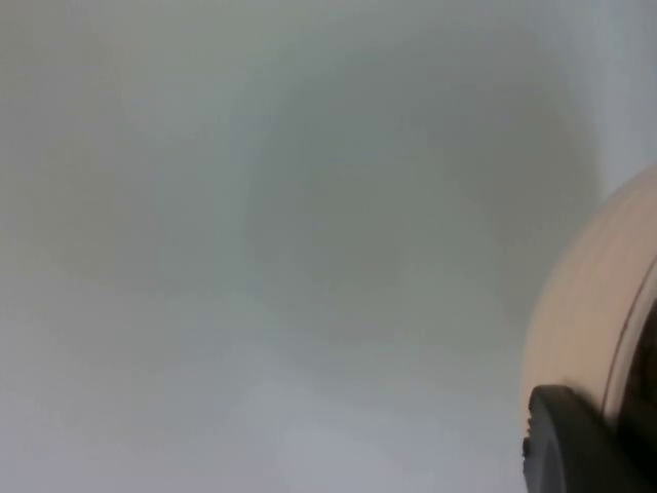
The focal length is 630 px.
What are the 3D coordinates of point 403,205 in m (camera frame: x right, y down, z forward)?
(0.027, -0.019, 0.236)

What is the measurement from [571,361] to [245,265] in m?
0.129

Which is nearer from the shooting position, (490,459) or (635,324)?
(635,324)

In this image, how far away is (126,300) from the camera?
0.210 meters

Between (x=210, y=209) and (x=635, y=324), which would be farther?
(x=210, y=209)

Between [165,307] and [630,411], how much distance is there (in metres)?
0.152

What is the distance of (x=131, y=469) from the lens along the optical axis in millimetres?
215

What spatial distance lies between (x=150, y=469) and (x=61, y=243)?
0.268ft

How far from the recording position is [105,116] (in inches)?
8.06

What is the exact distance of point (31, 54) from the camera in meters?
0.198

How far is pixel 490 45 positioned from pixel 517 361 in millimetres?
124

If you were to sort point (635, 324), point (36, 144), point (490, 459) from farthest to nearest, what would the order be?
point (490, 459)
point (36, 144)
point (635, 324)

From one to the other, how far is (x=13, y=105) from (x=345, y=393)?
14.7cm

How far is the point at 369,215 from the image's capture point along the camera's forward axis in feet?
0.762

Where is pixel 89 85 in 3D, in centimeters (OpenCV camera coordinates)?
(-7.8, -5.5, 20.3)

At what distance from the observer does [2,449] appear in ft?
0.665

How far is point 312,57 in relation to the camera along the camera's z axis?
222 mm

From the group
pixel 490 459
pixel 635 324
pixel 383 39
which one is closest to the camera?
pixel 635 324

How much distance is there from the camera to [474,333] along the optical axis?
0.813 ft

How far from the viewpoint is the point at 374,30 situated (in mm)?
228

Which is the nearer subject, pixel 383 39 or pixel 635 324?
pixel 635 324

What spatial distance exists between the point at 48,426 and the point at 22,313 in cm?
3.8

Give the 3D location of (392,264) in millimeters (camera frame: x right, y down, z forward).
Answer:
(23, 3, 236)
